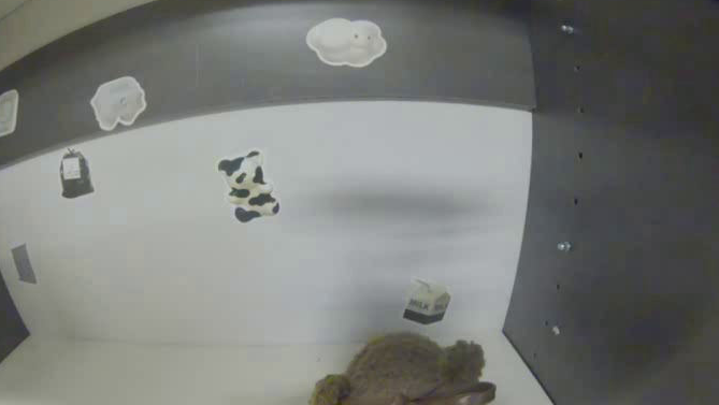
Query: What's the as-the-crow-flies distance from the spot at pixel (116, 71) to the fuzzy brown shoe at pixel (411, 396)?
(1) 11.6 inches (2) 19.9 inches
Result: (1)
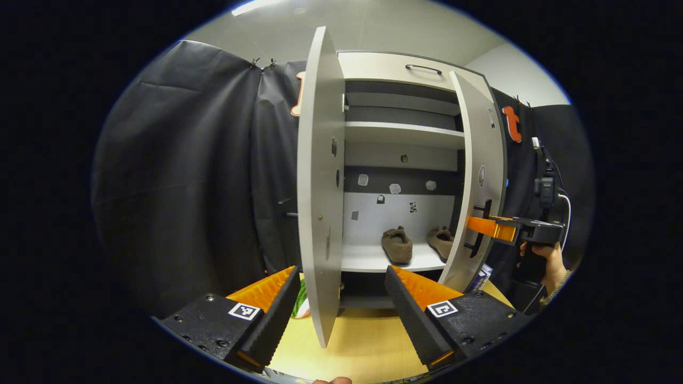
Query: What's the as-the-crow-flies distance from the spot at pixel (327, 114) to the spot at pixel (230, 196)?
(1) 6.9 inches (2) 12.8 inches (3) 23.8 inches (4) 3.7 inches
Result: (3)
